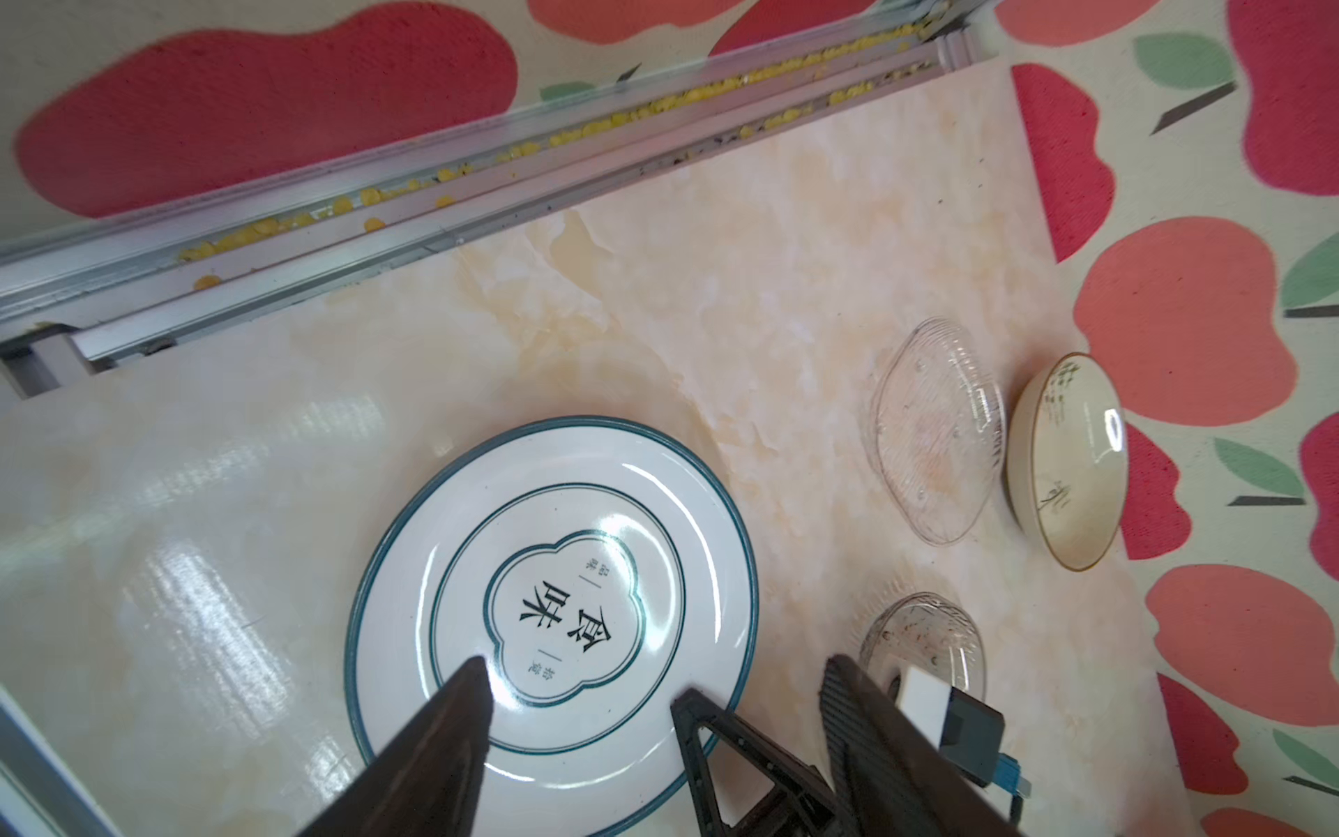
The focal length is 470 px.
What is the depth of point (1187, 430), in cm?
45.3
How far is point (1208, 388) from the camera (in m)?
0.428
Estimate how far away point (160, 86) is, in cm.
14.9
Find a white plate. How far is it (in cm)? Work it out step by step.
Location: (565, 559)
Edge pixels: (397, 517), (670, 701)
Size in the image = sqrt((670 - 397)^2 + (701 - 517)^2) = 329 px
Physical size ≈ 15.8 cm
Distance = focal length * physical size / size in the image = 470 * 15.8 / 329 = 22.6 cm
